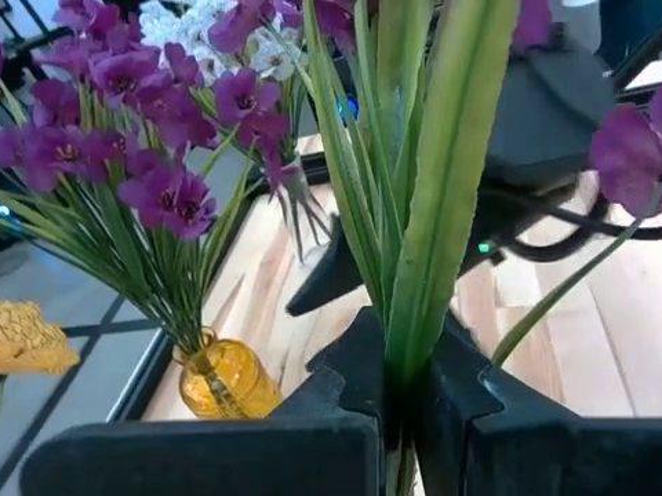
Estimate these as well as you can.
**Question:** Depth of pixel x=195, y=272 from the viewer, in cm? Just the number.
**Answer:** 27.7

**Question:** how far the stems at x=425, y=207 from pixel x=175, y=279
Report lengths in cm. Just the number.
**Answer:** 22.2

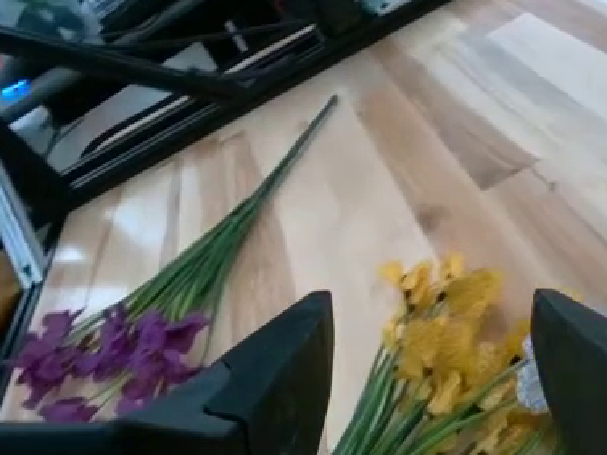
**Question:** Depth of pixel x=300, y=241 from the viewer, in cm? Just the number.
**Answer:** 36.4

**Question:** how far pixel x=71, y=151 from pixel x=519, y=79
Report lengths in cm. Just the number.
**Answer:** 57.7

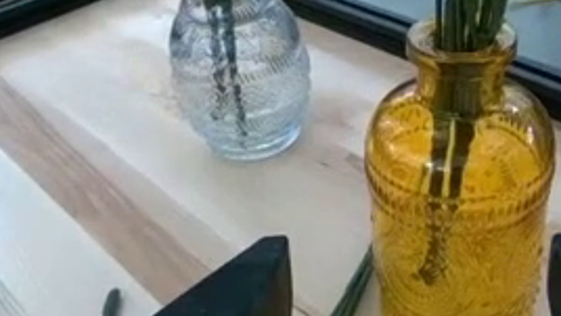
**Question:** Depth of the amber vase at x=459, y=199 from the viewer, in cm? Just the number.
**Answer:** 20.8

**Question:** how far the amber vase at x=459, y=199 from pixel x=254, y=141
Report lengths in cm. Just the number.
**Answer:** 17.5

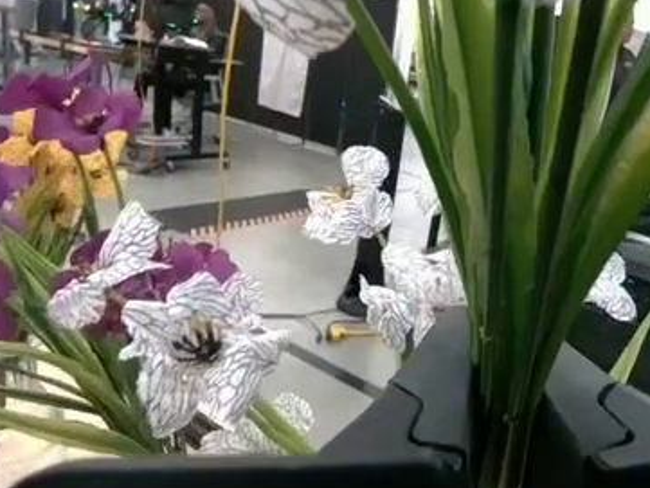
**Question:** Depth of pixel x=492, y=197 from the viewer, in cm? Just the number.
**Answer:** 7.0

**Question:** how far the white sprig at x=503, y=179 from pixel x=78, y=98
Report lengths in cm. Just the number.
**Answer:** 19.4

